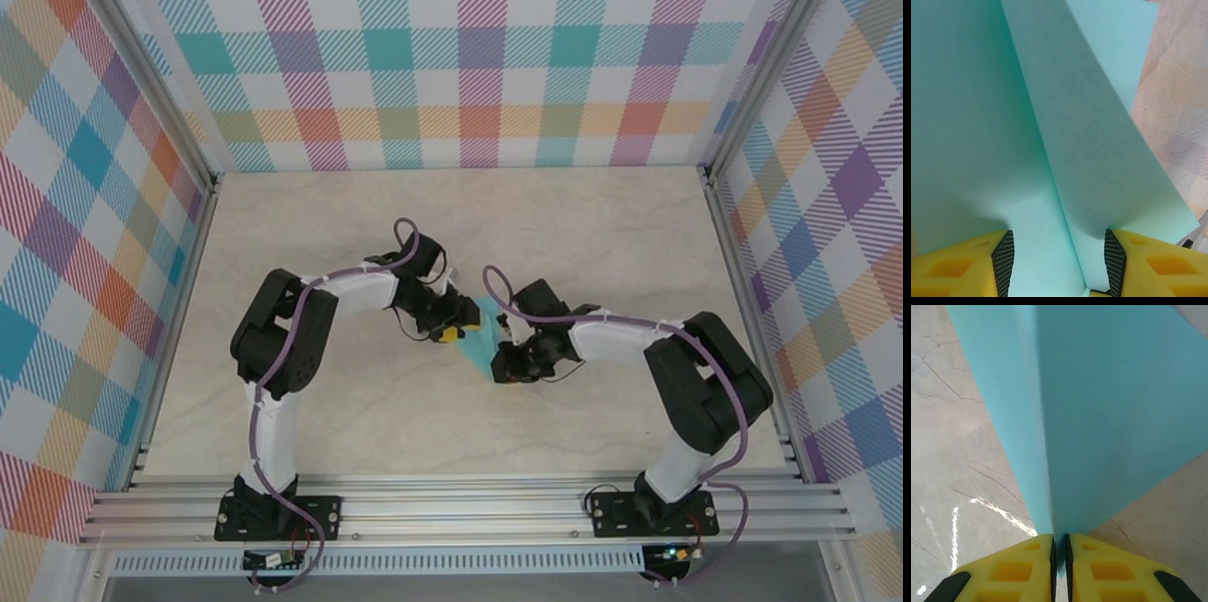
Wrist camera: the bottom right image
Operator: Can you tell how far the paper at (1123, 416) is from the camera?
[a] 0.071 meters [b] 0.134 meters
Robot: a
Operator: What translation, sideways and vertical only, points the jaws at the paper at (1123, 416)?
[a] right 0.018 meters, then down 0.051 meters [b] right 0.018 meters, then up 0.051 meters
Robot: b
